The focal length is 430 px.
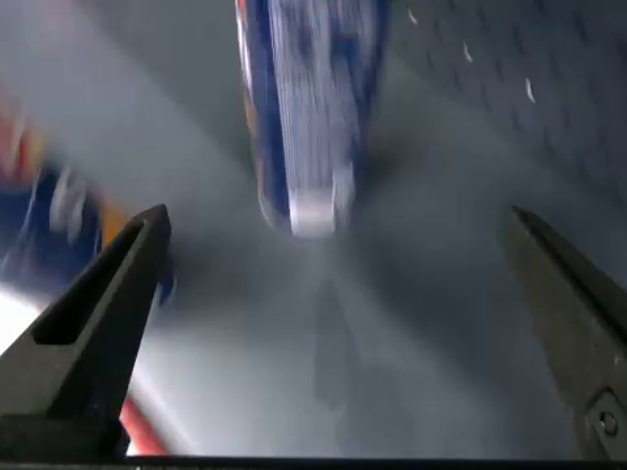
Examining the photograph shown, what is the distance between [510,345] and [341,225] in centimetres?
11.5

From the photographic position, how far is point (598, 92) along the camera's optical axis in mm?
242

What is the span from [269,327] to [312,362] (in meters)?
0.031

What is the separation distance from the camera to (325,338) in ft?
0.784

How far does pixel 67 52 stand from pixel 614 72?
0.363 m

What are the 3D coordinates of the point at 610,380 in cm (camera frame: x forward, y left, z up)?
(8.1, -5.4, -2.7)

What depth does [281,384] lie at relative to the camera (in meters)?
0.229

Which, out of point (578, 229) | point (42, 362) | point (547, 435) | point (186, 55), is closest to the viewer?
point (42, 362)

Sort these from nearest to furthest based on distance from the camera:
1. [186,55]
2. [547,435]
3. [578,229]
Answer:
1. [547,435]
2. [578,229]
3. [186,55]

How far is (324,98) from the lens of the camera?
15.3 centimetres

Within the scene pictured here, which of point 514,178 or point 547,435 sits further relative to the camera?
point 514,178

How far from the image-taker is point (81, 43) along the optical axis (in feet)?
1.082

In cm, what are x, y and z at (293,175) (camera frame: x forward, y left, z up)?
(20.0, 1.0, 2.7)

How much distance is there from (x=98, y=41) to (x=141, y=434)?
28.9 cm

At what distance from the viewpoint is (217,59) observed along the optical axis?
1.060 feet

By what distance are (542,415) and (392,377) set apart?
0.255ft

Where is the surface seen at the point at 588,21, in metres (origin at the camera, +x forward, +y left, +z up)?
(0.222, -0.137, 0.107)

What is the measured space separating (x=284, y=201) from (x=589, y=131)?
0.615 ft

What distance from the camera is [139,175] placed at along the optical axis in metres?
0.282

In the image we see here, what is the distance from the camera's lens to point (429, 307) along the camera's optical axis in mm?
247

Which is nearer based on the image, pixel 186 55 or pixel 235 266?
pixel 235 266

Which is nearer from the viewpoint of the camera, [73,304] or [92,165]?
[73,304]

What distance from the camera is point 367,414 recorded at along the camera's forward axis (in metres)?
0.224
